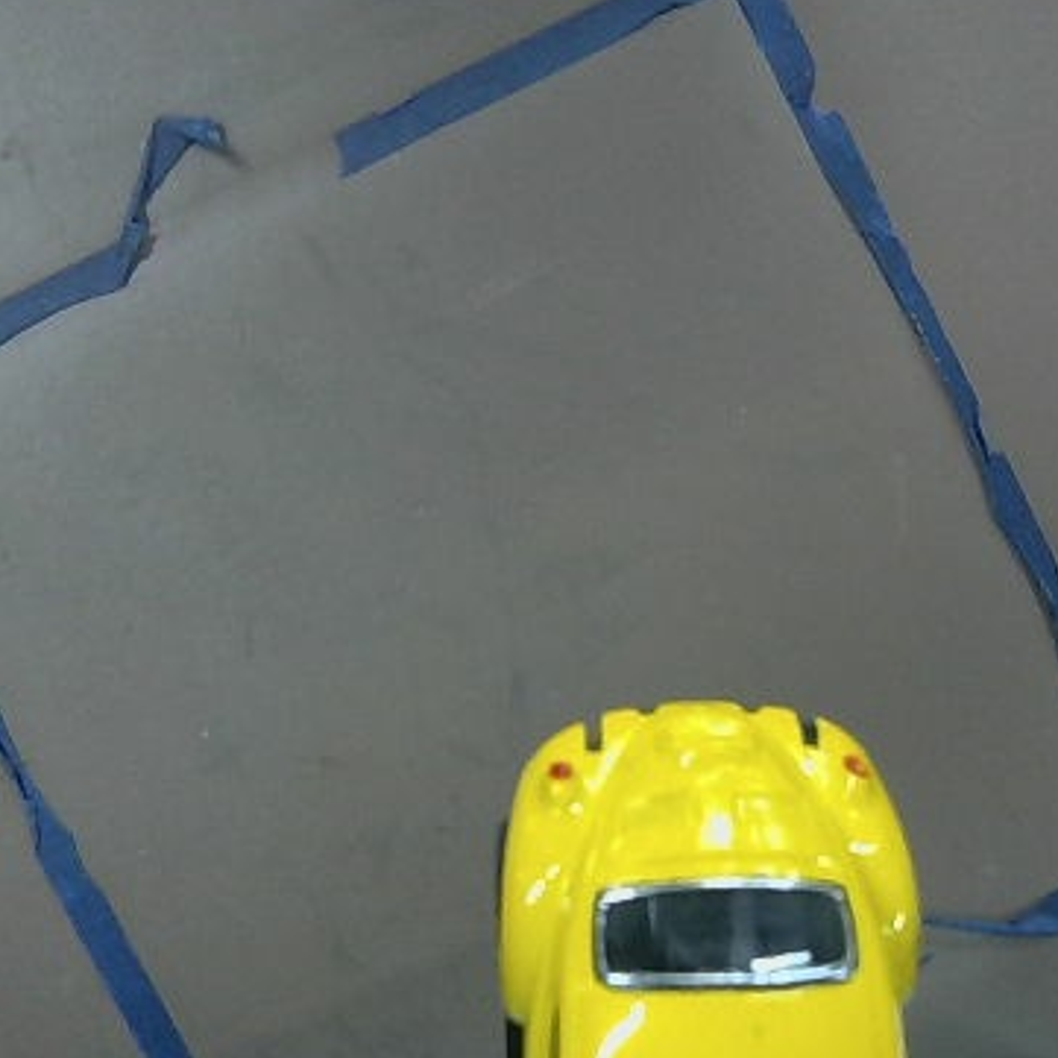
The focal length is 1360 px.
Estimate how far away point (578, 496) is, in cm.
32.1
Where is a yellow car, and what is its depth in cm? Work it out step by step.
Location: (707, 863)
Edges: (523, 1046), (901, 1046)
Size in the image = 901 - 523 = 378 px
Physical size: about 4.2 cm
Distance = focal length * physical size / size in the image = 1360 * 4.2 / 378 = 15.1 cm
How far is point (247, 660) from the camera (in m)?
0.321
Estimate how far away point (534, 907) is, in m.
0.158
